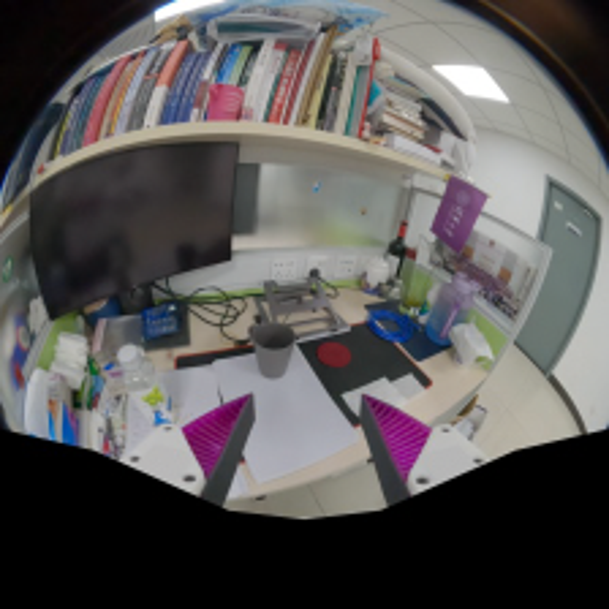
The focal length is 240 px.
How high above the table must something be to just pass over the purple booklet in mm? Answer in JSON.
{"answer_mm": 468}
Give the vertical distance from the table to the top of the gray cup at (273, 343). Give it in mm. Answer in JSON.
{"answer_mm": 107}
